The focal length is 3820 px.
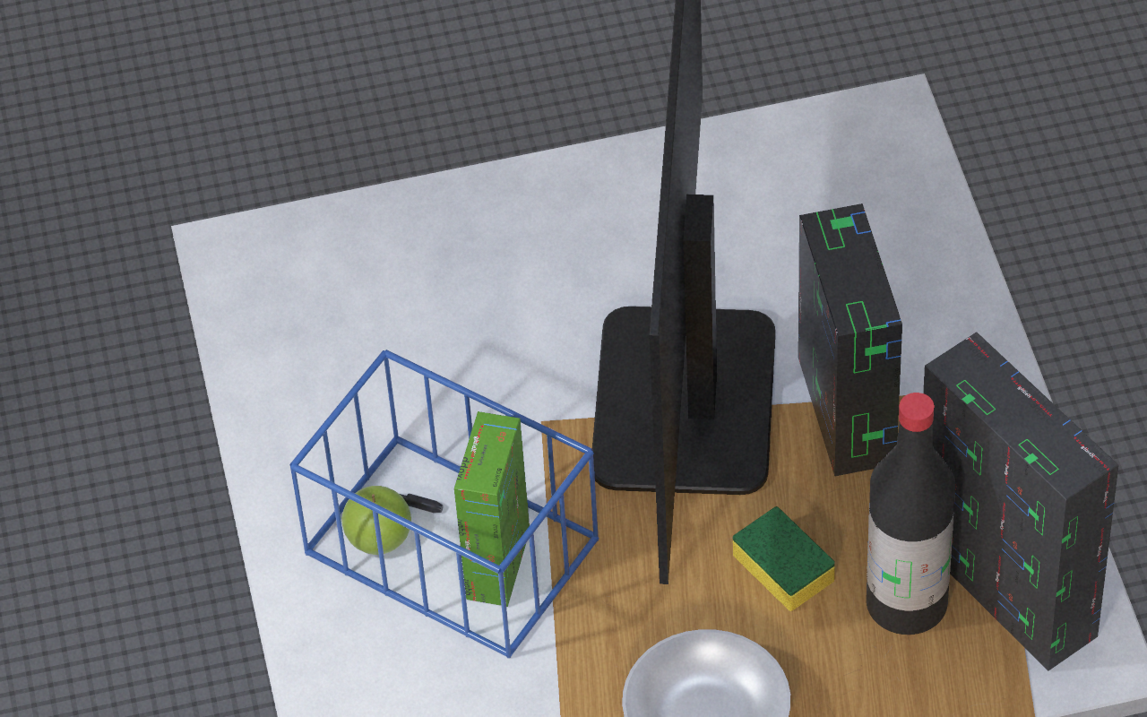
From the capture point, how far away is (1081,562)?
339.2cm

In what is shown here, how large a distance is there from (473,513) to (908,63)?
1.583 metres

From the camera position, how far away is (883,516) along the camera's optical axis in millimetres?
3405

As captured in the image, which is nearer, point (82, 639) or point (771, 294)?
point (771, 294)

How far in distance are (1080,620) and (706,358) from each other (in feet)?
1.418

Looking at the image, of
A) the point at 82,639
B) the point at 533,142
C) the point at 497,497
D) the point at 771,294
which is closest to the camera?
the point at 497,497

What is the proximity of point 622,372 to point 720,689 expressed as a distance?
0.375 m

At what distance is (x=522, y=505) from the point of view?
3.564m

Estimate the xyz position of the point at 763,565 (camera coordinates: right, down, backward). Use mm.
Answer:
(177, 193, -3548)

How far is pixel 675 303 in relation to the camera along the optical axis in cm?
339.4

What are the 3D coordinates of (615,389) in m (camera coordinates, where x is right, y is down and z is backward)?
(0.040, 0.030, -3.709)

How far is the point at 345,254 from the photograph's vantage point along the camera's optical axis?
3.841 metres

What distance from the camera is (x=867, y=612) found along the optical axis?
355.1 cm

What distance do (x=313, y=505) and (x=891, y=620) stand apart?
1.858ft

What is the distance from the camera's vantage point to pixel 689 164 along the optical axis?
357.3 centimetres

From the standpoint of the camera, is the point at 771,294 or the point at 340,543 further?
the point at 771,294

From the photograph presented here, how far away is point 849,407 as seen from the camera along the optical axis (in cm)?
356.4
